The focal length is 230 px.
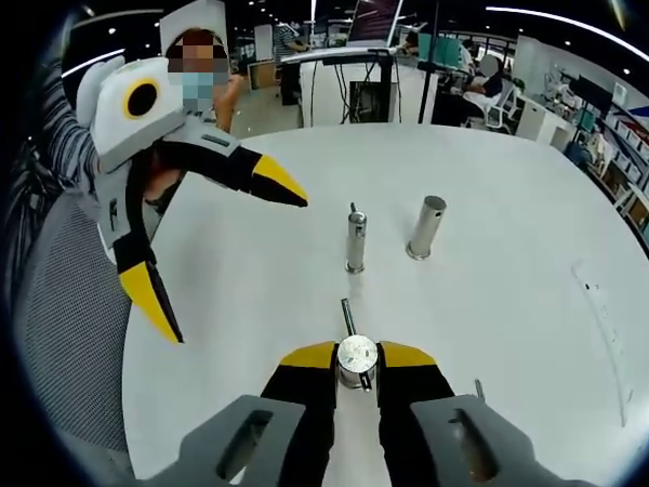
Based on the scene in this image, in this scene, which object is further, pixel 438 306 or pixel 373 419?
pixel 438 306

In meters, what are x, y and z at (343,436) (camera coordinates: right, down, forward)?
(0.009, 0.133, 0.116)

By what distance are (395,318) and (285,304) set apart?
93 millimetres

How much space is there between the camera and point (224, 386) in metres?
0.14

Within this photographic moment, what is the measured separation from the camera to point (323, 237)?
0.24 m

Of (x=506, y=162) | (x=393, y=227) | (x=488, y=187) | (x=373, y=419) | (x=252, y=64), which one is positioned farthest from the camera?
(x=252, y=64)

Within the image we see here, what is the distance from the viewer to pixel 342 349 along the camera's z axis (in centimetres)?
10.6

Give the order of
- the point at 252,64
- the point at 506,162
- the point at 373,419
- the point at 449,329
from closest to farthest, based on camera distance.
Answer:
1. the point at 373,419
2. the point at 449,329
3. the point at 506,162
4. the point at 252,64

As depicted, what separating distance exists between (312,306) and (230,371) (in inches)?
3.50

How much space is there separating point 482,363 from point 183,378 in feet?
0.82

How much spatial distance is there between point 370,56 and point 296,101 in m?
3.01

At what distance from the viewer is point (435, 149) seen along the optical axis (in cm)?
36.1

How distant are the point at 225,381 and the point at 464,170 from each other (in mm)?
424

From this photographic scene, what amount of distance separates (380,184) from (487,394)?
0.27 meters

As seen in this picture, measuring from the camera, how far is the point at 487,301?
0.17 m

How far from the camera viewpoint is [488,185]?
28.8 cm

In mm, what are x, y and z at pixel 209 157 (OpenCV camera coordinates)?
(-87, -63, 147)

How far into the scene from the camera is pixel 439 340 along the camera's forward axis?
0.15 meters

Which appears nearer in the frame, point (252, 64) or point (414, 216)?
point (414, 216)

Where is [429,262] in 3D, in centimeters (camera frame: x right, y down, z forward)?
(10.2, 1.9, 20.6)

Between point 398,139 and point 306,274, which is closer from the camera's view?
point 306,274

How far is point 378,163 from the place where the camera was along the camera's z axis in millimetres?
327

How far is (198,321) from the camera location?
0.18 metres
